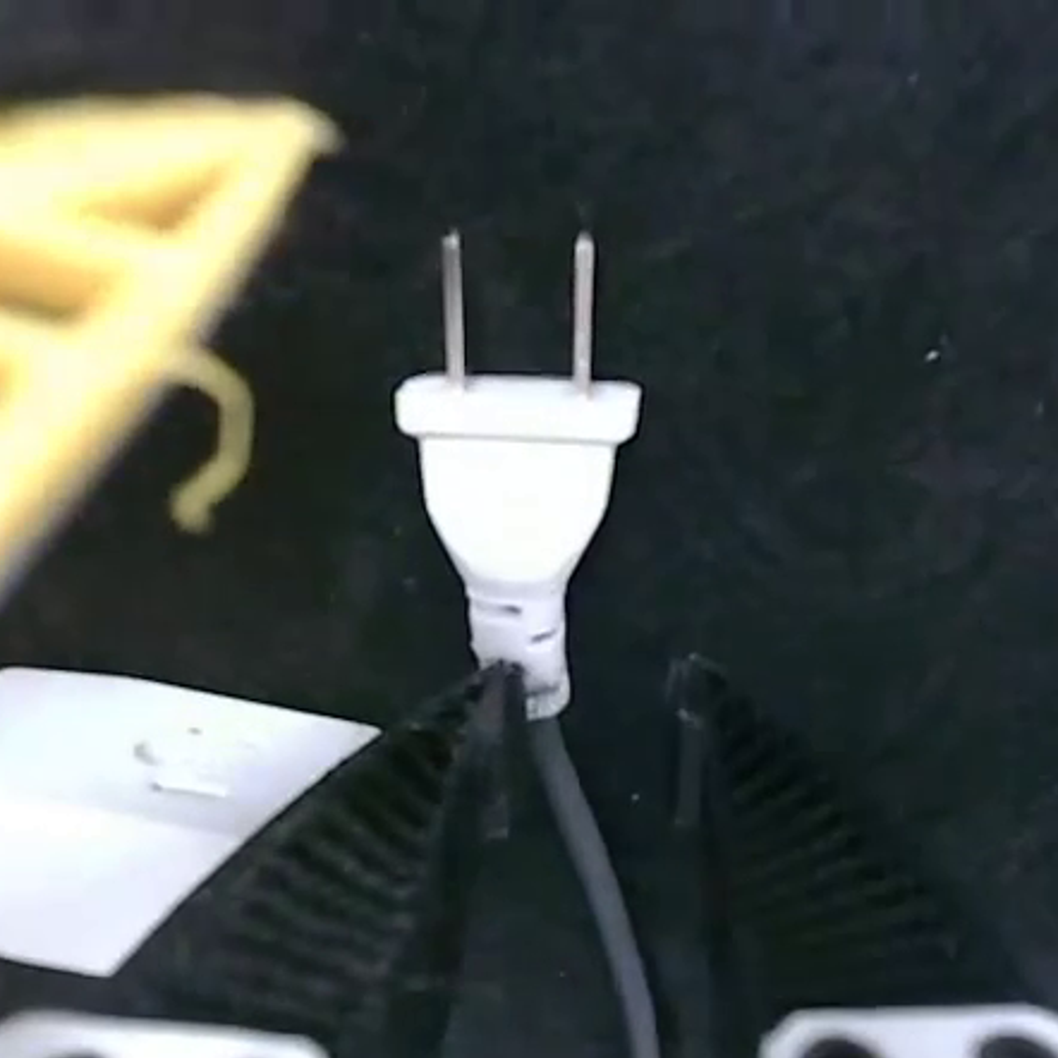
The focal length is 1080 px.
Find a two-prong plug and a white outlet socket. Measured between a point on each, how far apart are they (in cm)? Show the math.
Two-prong plug: pixel (518, 455), depth ≈ 11.0 cm
White outlet socket: pixel (94, 815), depth ≈ 10.4 cm
Offset across the image ≈ 5.3 cm
Depth offset = 11.0 - 10.4 = 0.6 cm
Straight-line distance = √(offset across the image² + depth offset²) = √(5.3² + 0.6²) = 5.3 cm
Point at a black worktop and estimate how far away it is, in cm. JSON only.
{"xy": [1004, 360], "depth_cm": 11.3}
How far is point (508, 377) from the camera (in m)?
0.115
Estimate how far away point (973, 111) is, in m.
0.104
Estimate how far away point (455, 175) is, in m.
0.108
